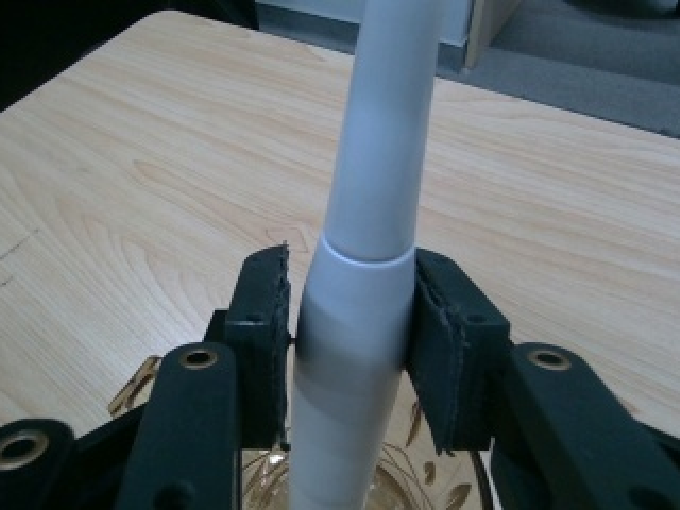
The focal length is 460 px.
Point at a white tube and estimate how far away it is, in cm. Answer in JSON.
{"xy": [360, 281], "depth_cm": 8.4}
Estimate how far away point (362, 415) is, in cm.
9.6
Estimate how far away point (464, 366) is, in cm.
7.4
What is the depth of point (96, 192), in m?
0.313
